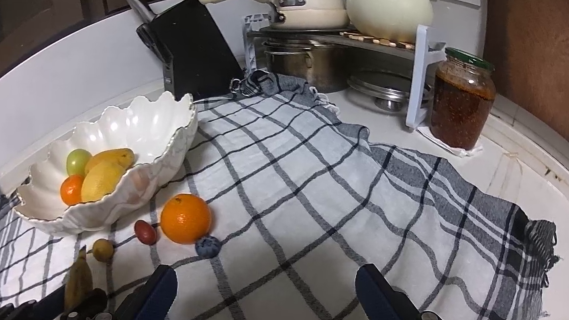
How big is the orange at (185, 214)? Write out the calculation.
Actual size ≈ 4.3 cm
Edges: (185, 194), (185, 243)
Size in pixels = 243 − 194 = 49 px
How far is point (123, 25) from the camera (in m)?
0.364
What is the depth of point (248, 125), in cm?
38.0
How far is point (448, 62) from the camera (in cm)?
24.1
